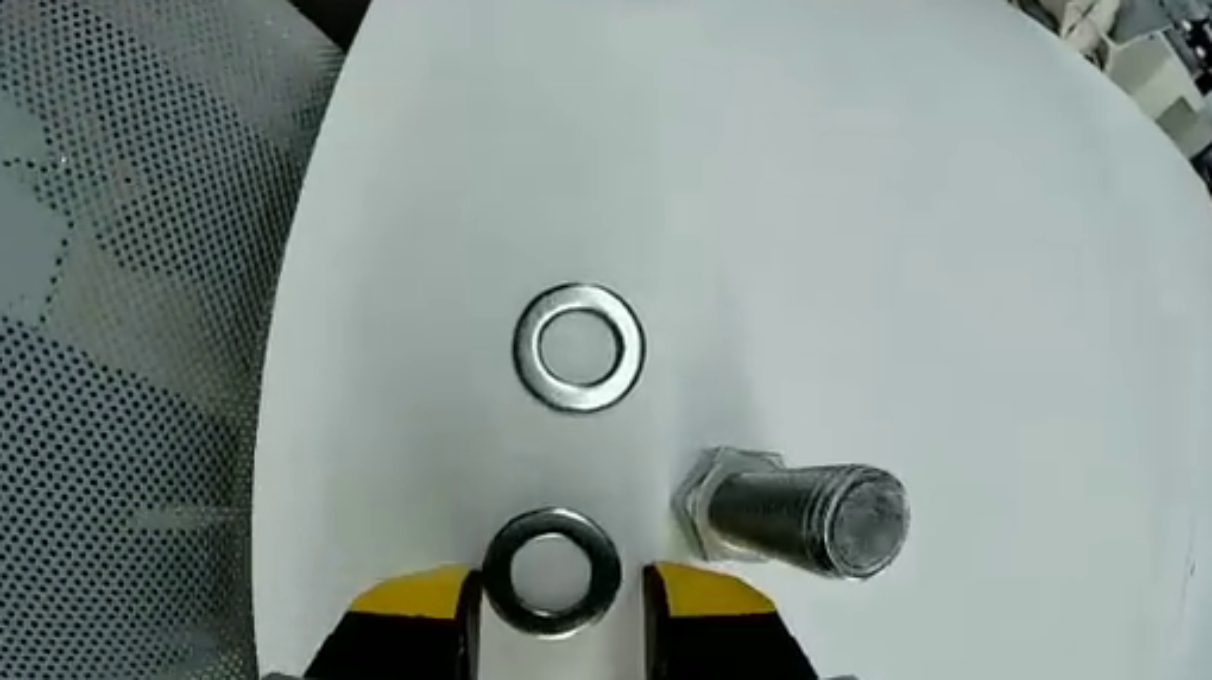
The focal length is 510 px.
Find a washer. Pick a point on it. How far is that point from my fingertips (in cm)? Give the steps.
Where the fingertips would meet: at (586, 552), depth: about 12.8 cm
Washer: at (559, 393), depth: about 13.5 cm
Forward = object depth - fingertip depth = 13.5 - 12.8 = 0.7 cm
Right of the fingertips: about -0.7 cm
Down from the fingertips: about -4.3 cm
Straight-line distance = sqrt(forward^2 + right^2 + down^2) = sqrt(0.7^2 + (-0.7)^2 + (-4.3)^2) = 4.4 cm
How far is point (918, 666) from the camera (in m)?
0.108
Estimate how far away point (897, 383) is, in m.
0.134
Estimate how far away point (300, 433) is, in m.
0.135
